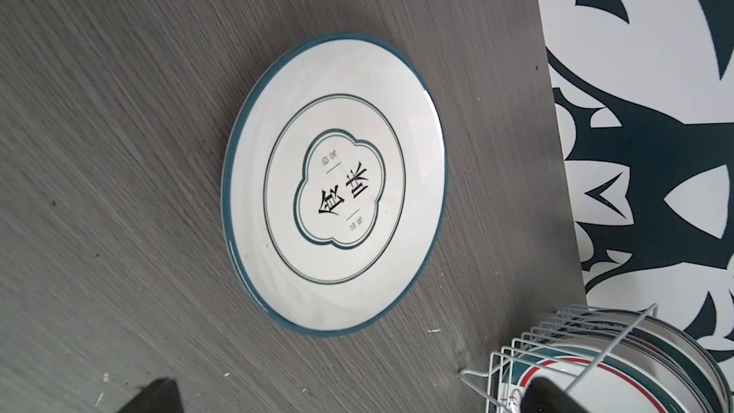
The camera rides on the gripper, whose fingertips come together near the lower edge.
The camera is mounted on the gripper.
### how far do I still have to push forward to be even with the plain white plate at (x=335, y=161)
173 millimeters.

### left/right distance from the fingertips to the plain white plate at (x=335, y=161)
5 millimeters to the left.

